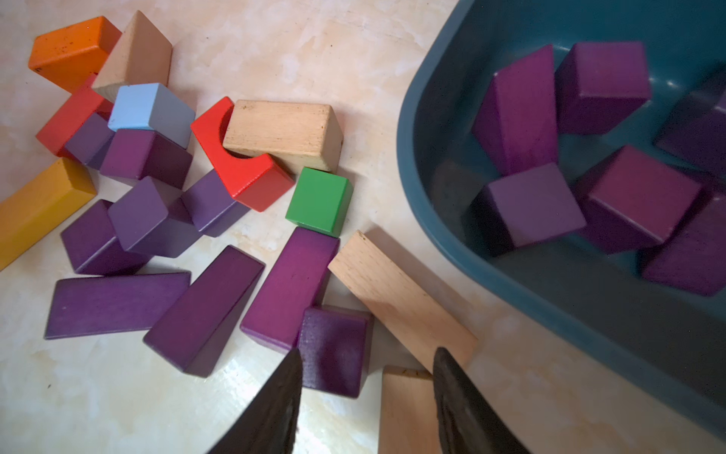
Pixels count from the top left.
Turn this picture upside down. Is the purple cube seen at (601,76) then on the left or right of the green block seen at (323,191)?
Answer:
Left.
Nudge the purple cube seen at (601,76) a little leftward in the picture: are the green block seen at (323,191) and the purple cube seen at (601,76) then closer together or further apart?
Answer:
Closer together.
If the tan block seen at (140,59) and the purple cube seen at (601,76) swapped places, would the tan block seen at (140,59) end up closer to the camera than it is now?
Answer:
Yes.
